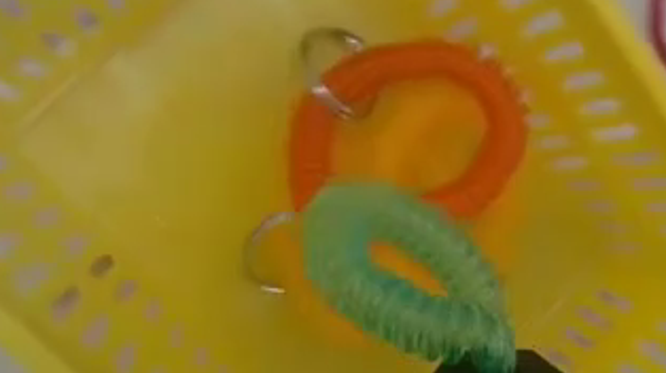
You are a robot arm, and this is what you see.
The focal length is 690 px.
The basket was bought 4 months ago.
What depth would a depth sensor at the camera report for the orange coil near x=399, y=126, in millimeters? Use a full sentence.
The camera depth at the orange coil near x=399, y=126 is 161 mm.
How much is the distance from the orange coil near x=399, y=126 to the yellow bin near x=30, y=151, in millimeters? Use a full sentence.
The actual distance between the orange coil near x=399, y=126 and the yellow bin near x=30, y=151 is close to 78 mm.
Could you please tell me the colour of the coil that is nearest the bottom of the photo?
That coil is green.
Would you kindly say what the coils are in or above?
They are in or just above a yellow plastic basket with slotted sides.
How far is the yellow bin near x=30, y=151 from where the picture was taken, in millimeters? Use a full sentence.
Judging by eye, the yellow bin near x=30, y=151 is 152 mm from the camera.
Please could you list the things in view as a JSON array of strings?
["orange coil", "green coil", "metal rings", "yellow plastic basket"]
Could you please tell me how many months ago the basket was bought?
The basket was bought 4 months ago.
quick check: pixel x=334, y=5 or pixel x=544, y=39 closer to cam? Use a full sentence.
Comparing how far pixel x=334, y=5 and pixel x=544, y=39 are from the camera, the nearer is pixel x=544, y=39.
